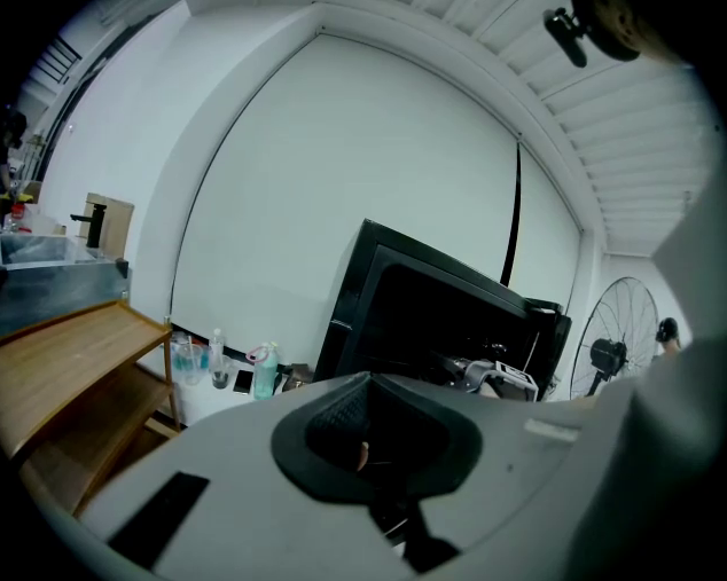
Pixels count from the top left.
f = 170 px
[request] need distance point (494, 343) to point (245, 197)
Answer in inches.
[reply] Approx. 37.6 inches
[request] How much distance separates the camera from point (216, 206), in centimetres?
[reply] Approx. 57.2 centimetres
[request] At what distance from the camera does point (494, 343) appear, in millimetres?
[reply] Approx. 290 millimetres
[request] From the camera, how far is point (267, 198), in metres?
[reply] Approx. 0.616 metres
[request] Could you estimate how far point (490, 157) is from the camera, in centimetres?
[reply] Approx. 83.0 centimetres
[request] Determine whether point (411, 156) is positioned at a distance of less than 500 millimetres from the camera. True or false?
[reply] False
